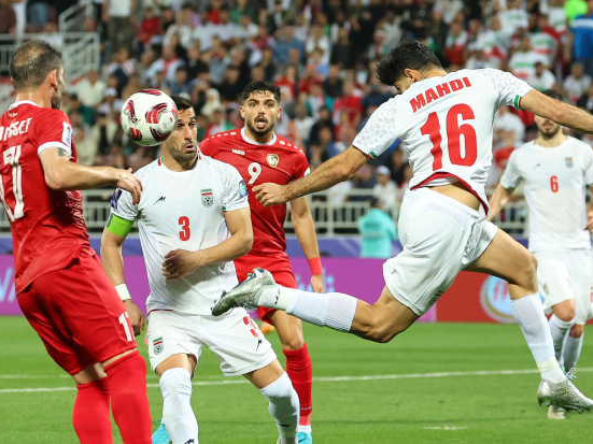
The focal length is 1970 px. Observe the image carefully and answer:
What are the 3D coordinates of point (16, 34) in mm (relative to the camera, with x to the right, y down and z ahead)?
(-7242, -4847, 50963)

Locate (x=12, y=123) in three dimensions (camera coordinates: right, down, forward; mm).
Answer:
(-1571, -548, 10890)

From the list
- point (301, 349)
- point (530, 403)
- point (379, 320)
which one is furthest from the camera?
point (530, 403)

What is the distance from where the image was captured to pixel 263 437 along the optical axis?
1555 cm

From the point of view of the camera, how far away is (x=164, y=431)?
47.7 ft

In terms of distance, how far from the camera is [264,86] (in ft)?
54.4

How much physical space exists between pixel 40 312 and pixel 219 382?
11022 mm

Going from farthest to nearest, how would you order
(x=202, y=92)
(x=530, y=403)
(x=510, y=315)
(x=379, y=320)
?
(x=202, y=92) → (x=510, y=315) → (x=530, y=403) → (x=379, y=320)

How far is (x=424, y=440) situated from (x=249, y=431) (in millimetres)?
1668

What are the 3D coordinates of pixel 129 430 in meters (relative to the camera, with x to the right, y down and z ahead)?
(-0.92, 1.15, 10.82)

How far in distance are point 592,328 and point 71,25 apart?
2311 centimetres

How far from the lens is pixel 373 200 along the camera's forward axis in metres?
36.1

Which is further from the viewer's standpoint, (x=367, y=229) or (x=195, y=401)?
(x=367, y=229)

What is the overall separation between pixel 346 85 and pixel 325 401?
2364 cm

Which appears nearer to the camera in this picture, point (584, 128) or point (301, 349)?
point (584, 128)

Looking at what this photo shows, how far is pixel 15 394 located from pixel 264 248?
4.85 metres

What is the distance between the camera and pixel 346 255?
121 ft

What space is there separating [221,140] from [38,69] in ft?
19.2

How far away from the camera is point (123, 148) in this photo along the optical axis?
4314cm

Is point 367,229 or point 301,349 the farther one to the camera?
point 367,229

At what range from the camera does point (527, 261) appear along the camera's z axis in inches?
526

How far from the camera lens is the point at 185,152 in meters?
12.9

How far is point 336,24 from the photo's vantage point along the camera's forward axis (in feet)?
152
